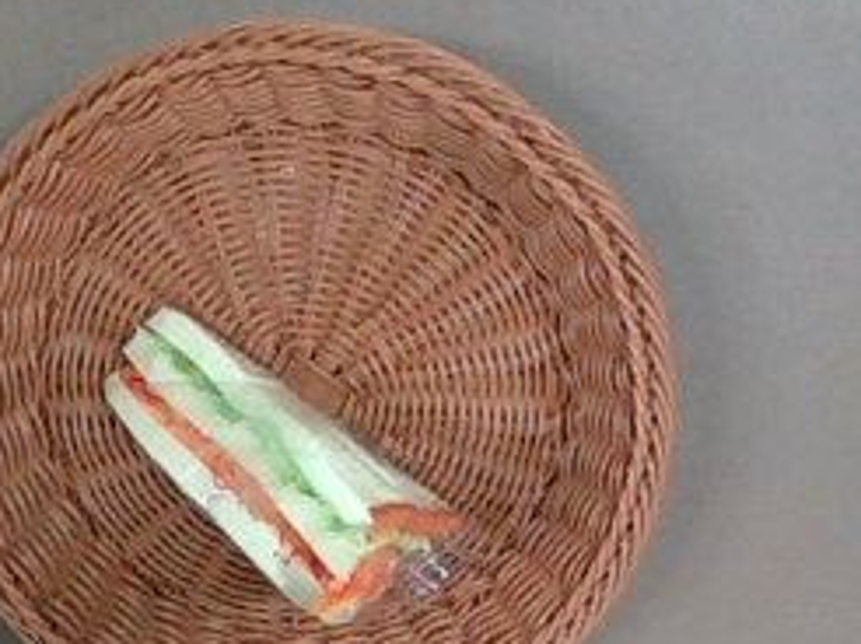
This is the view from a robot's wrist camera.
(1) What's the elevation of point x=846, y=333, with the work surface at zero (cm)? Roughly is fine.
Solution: About 0 cm
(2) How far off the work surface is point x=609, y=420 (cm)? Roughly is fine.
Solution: About 4 cm
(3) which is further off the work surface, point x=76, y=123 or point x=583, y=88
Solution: Point x=76, y=123
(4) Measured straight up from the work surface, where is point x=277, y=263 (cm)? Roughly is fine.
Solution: About 2 cm
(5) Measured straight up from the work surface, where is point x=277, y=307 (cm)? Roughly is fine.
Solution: About 2 cm
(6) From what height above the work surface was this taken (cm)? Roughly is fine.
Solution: About 57 cm
